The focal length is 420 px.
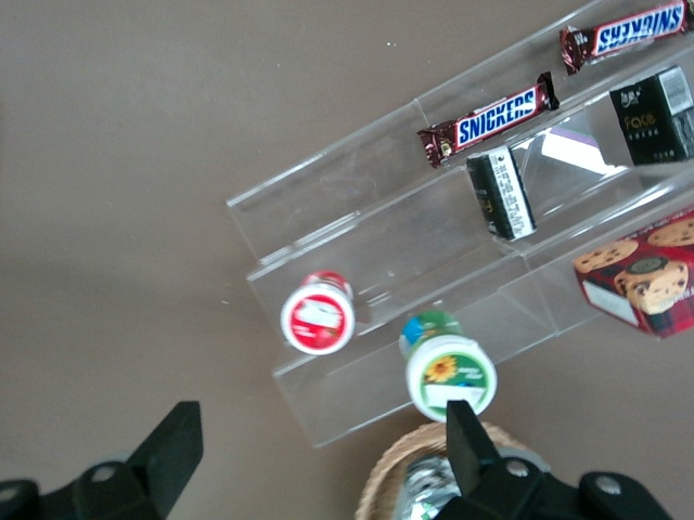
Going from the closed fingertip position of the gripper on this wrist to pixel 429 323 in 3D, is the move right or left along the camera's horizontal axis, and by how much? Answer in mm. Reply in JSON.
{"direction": "right", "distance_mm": 69}

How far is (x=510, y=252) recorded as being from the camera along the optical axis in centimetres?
36.1

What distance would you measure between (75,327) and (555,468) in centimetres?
62.3

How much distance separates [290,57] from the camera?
455 millimetres

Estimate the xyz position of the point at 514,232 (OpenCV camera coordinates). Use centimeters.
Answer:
(13.2, -2.3, 34.0)

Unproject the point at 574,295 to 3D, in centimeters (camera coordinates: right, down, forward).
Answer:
(18.3, 2.9, 34.2)

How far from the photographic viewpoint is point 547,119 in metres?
0.43

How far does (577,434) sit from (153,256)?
56.2 centimetres

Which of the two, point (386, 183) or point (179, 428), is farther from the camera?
point (386, 183)

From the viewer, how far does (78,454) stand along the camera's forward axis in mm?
531

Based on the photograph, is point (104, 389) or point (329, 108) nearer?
point (329, 108)

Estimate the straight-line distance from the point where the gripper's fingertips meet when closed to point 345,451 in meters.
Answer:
0.41

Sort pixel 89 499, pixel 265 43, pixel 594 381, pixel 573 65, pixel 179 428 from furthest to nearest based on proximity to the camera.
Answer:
pixel 594 381
pixel 265 43
pixel 573 65
pixel 179 428
pixel 89 499

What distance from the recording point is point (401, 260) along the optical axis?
1.578ft

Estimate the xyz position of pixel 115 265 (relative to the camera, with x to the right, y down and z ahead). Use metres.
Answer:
(-0.281, 0.006, 0.493)

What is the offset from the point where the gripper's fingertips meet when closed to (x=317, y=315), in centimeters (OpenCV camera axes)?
(-1.7, -1.1, 16.7)

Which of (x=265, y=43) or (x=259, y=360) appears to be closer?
(x=265, y=43)

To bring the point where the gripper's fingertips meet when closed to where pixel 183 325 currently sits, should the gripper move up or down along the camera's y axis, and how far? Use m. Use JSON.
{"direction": "down", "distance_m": 0.025}

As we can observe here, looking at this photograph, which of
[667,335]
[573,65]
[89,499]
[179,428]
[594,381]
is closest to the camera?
[89,499]

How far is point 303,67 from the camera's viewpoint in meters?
0.46

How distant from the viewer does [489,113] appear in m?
0.41

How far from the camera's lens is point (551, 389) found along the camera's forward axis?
0.51 m

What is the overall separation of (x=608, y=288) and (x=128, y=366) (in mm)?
519

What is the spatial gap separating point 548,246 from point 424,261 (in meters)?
0.16

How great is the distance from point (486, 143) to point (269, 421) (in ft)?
1.36

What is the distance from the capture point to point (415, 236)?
0.48 m

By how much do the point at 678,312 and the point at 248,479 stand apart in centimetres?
50.1
